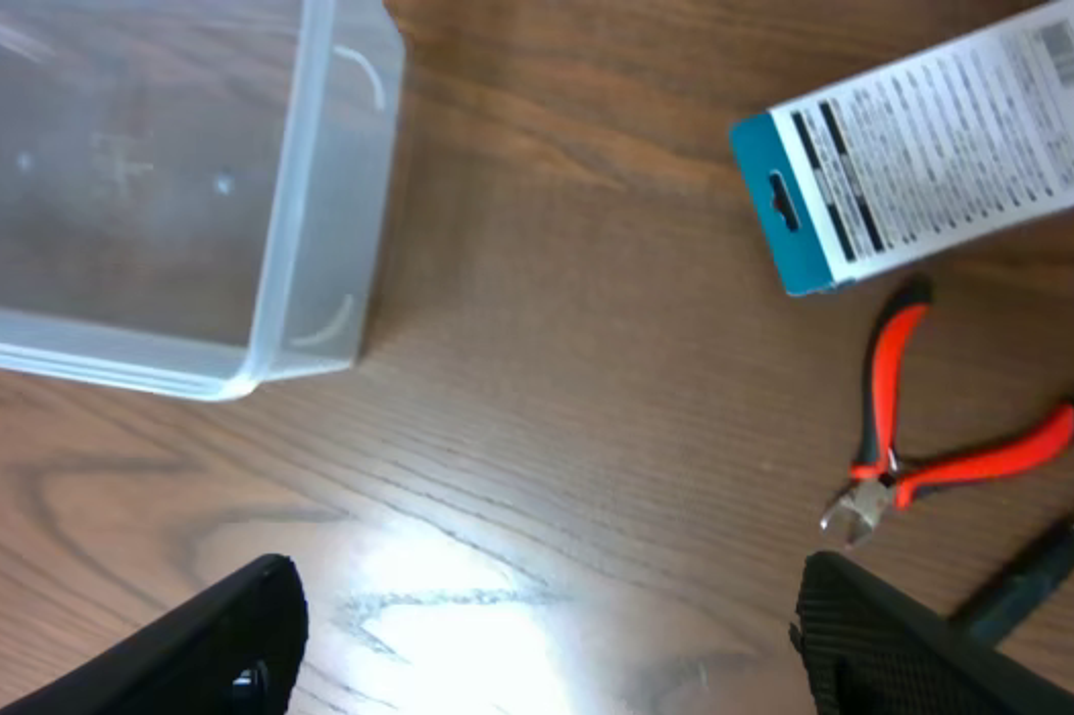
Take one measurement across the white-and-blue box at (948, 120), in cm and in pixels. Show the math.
True size ≈ 7.5 cm
Edges: (924, 51), (989, 234)
Size in the image = √((989 - 924)² + (234 - 51)²) = 194 px
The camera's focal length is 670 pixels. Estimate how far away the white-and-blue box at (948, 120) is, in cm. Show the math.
Depth = focal length · true size / size in the image = 670 · 7.5 / 194 = 25.9 cm
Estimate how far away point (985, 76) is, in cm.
25.0
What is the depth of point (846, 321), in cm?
27.8
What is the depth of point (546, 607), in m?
0.30
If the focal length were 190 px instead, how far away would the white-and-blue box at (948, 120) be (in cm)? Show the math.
Depth = focal length · true size / size in the image = 190 · 7.5 / 194 = 7.3 cm
